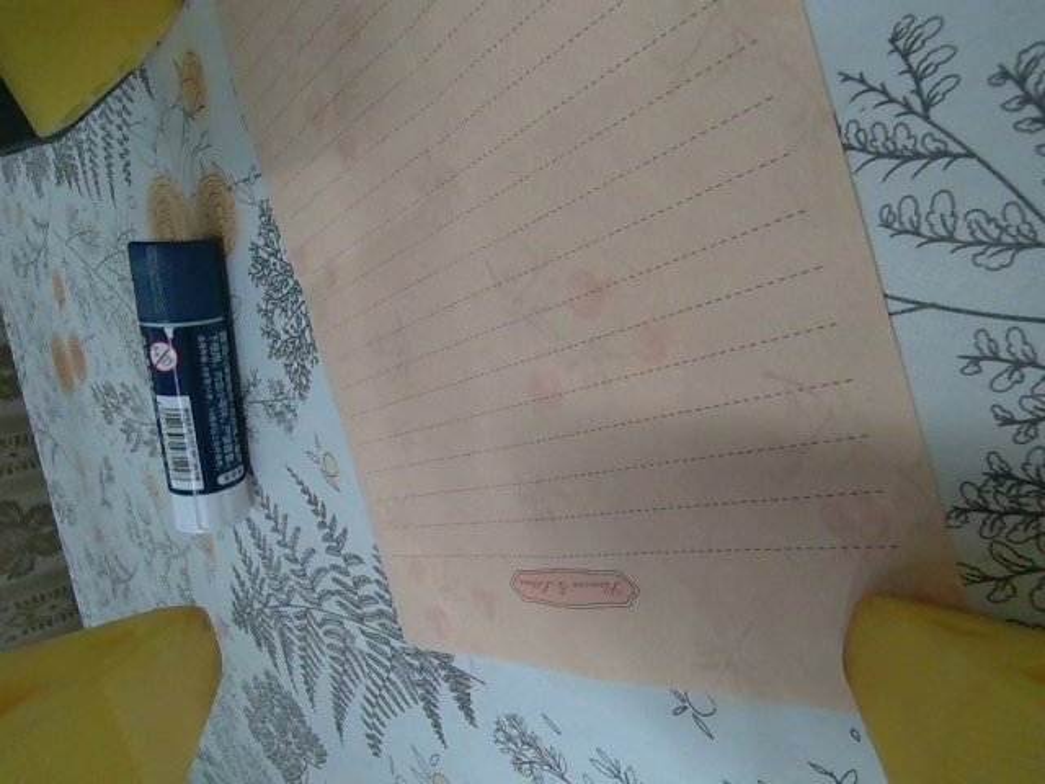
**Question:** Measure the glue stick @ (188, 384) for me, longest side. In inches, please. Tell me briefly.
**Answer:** At its longest, the glue stick @ (188, 384) measures roughly 4 in.

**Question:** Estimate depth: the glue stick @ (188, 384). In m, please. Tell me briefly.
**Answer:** Along the camera's viewing axis, the glue stick @ (188, 384) is 0.20 m out.

